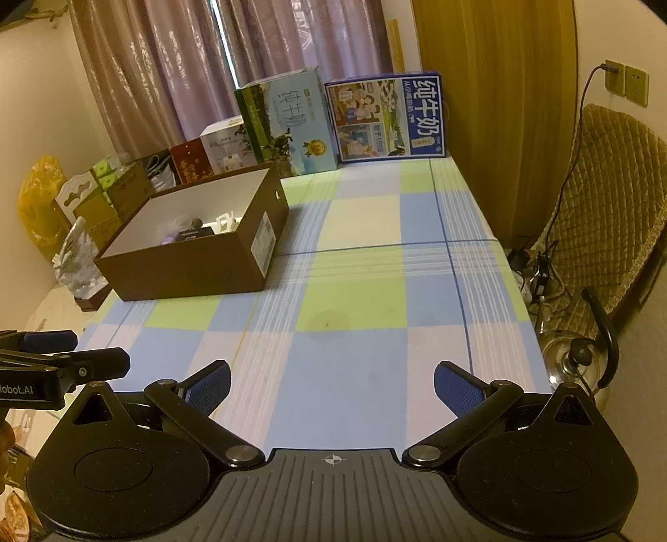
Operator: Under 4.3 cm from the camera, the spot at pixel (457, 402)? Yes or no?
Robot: no
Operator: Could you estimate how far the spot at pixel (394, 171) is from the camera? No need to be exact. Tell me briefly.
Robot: Roughly 70 cm.
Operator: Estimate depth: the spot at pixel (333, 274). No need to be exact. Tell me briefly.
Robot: 48 cm, roughly.
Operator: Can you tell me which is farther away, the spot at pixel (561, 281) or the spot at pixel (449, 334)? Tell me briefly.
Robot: Looks like the spot at pixel (561, 281).
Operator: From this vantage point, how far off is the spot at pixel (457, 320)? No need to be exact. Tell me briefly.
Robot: About 37 cm.
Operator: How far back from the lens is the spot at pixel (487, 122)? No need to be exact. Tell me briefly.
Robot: Maybe 72 cm.
